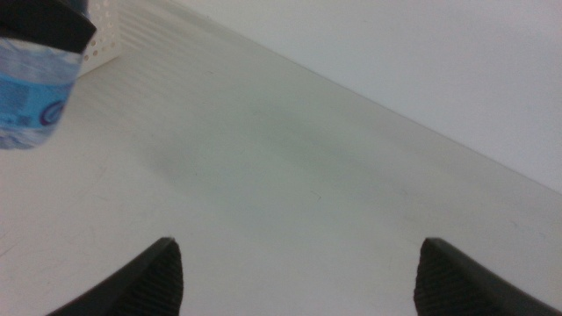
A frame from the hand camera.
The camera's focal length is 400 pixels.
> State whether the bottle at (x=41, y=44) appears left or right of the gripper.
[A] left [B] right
A
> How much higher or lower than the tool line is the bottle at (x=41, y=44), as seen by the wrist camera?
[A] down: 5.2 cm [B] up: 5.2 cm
B
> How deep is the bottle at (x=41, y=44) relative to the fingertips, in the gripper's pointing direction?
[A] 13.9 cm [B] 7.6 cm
A
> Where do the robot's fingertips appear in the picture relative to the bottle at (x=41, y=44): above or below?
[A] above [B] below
B
